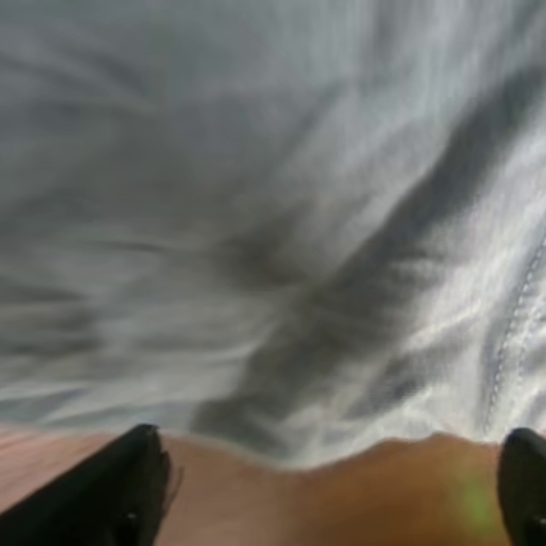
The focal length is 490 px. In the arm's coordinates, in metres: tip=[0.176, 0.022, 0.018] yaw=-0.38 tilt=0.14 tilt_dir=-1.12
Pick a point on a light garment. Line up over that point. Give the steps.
Light garment: at (263, 225)
Spot straight below the gripper: (318, 355)
Error right in the picture ≈ -0.011 m
Error up in the picture ≈ 0.035 m
Picture right, in the arm's axes = (cos(yaw), sin(yaw)) = (cos(-0.38), sin(-0.38)) = (0.929, -0.371)
Picture up, in the arm's axes = (-sin(yaw), cos(yaw)) = (0.371, 0.929)
Move = error right · picture right + error up · picture up = -0.011 · (0.929, -0.371) + 0.035 · (0.371, 0.929) = (0.003, 0.037) m
Target = tip + move = (0.176, 0.022) + (0.003, 0.037) = (0.179, 0.059) m
Distance to move = √(0.003² + 0.037²) = 0.037 m
Lined up already (within 0.02 m)? 0.037 ≥ 0.02, so no
